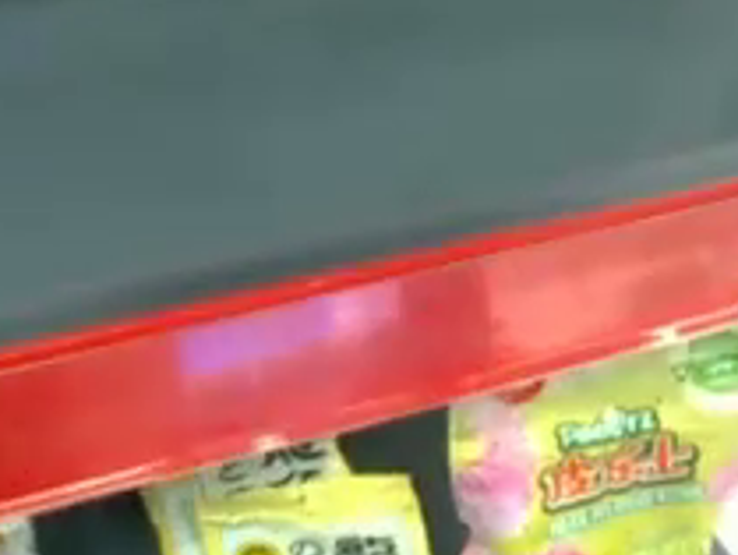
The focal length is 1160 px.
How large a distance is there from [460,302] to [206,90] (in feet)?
0.322

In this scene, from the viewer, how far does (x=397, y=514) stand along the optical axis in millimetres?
693

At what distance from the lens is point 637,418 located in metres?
0.591

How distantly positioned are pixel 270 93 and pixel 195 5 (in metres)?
0.055

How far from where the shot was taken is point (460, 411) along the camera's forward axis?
22.86 inches

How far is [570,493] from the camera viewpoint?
0.602m

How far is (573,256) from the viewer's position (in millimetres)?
292

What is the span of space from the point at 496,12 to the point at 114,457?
0.611ft

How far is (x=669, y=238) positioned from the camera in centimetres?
30.3

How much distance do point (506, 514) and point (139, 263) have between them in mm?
377

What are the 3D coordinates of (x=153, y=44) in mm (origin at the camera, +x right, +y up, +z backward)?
(-64, 69, -341)

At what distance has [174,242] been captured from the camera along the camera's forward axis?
27.2 centimetres

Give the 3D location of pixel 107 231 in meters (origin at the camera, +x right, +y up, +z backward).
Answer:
(-0.063, 0.011, -0.273)

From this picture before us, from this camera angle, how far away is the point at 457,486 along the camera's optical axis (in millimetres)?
597

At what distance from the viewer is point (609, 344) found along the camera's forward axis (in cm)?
30.5

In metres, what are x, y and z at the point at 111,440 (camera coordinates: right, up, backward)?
(-0.059, -0.037, -0.258)
